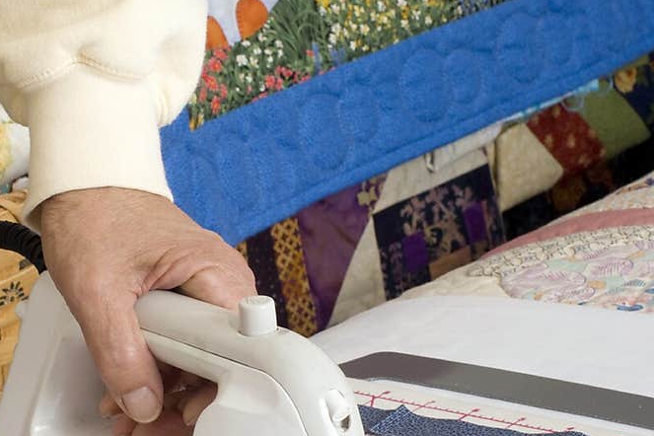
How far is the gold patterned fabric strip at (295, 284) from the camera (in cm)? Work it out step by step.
Endpoints: (286, 219), (303, 335)
Actual size ≈ 10.3 cm
Apparent size = √((303 − 286)² + (335 − 219)²) = 117 px
Focal length ≈ 3050 px
Distance from the camera = focal length × actual size ÷ apparent size = 3050 × 10.3 ÷ 117 = 268.5 cm
